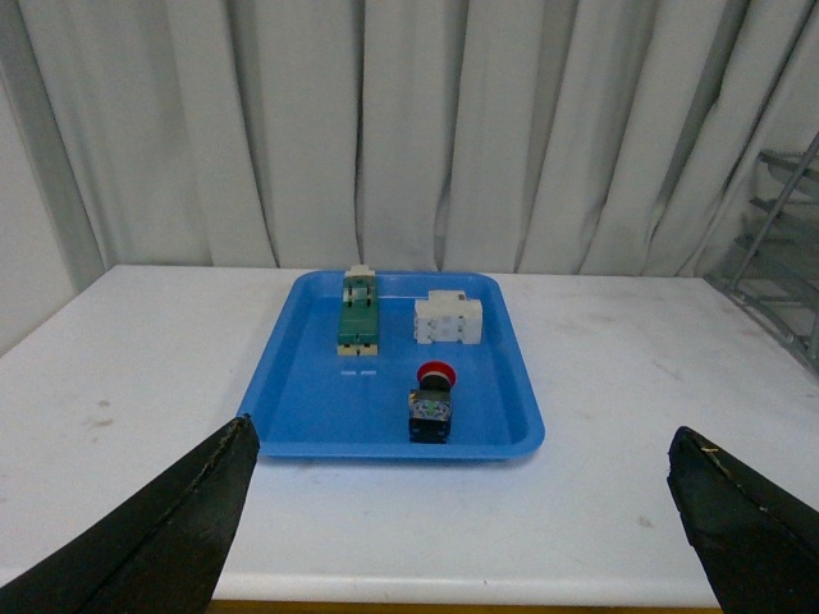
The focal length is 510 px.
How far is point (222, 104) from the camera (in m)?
0.60
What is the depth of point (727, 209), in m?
0.67
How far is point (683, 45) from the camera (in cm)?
56.1
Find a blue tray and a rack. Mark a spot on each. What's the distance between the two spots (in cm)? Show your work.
Blue tray: at (320, 403), depth ≈ 49.8 cm
Rack: at (769, 275), depth ≈ 64.1 cm
Offset across the image ≈ 56.0 cm
Depth offset = 64.1 - 49.8 = 14.3 cm
Straight-line distance = √(offset across the image² + depth offset²) = √(56.0² + 14.3²) = 57.8 cm
